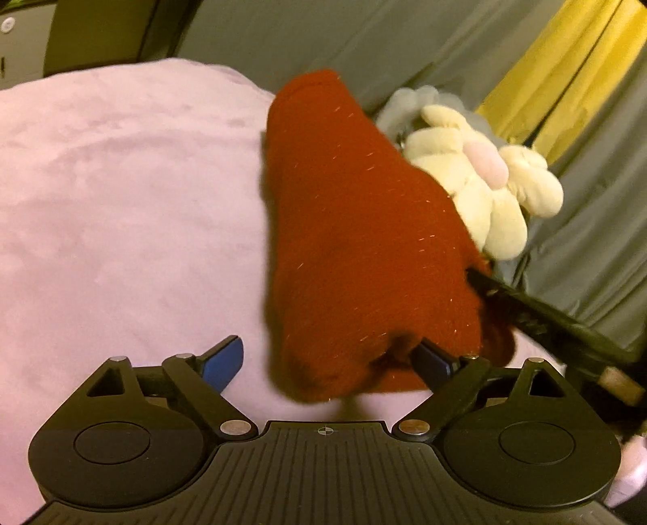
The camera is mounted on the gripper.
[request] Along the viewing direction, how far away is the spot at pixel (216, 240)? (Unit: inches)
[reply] 8.2
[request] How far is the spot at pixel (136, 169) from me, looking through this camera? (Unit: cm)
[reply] 20.7
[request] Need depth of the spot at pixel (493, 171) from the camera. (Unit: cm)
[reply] 70.8
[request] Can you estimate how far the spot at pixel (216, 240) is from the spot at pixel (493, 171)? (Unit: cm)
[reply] 77.6
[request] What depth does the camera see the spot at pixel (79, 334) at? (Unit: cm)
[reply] 11.8
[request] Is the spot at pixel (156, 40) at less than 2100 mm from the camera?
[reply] Yes
